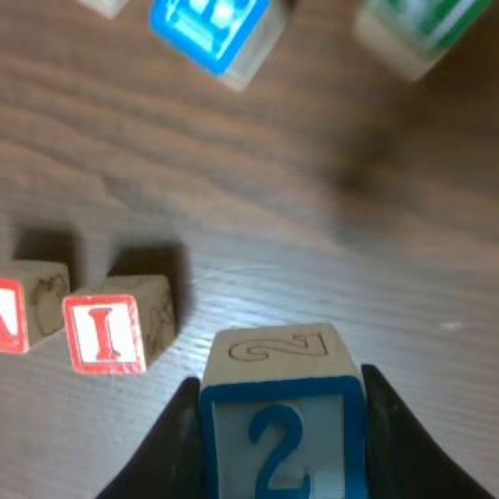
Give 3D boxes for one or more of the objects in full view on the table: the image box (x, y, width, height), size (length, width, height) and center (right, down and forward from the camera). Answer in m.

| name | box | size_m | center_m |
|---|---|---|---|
| red letter block | [64, 276, 112, 98] | [0.032, 0.032, 0.031] | [-0.048, 0.027, 0.179] |

